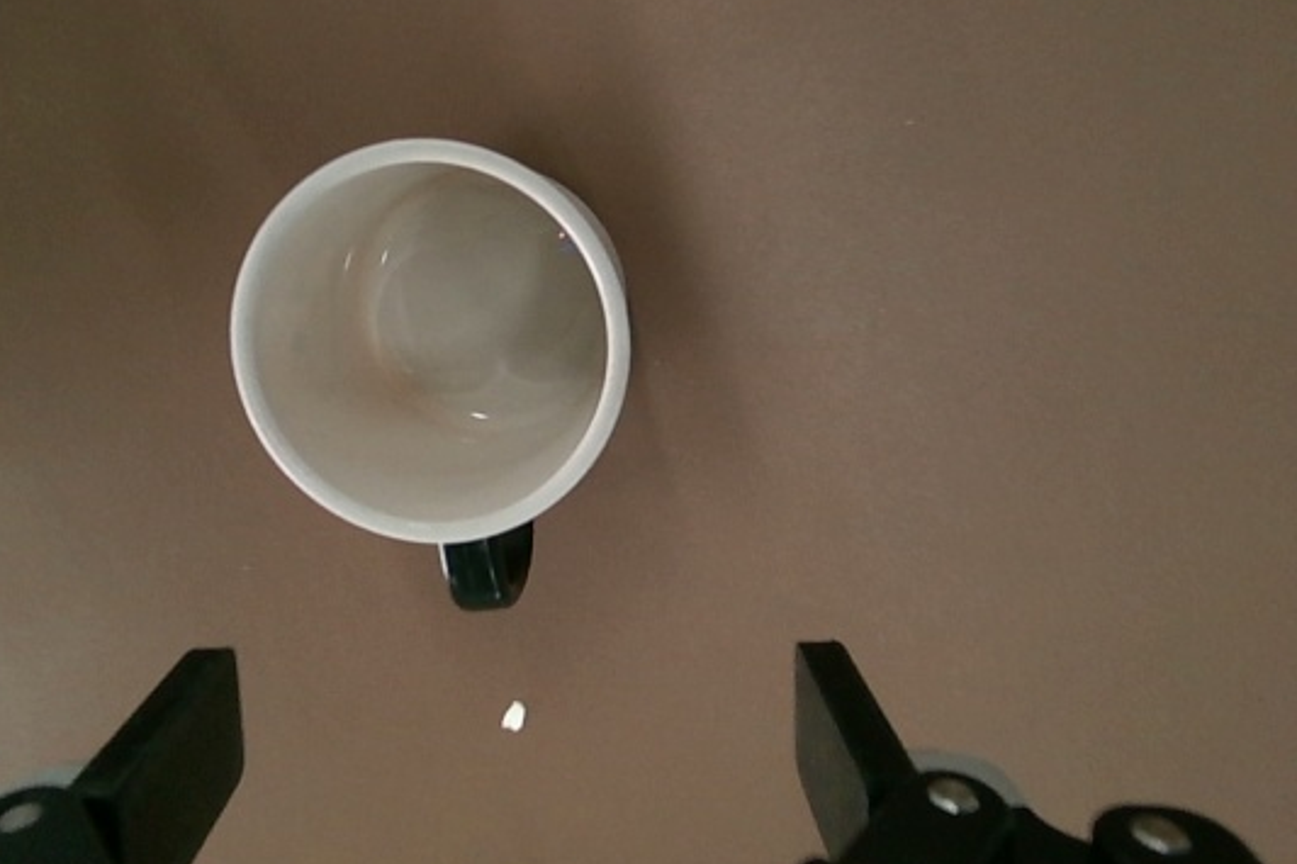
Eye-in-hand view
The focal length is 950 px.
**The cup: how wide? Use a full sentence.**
In reality, the cup is 96mm wide.

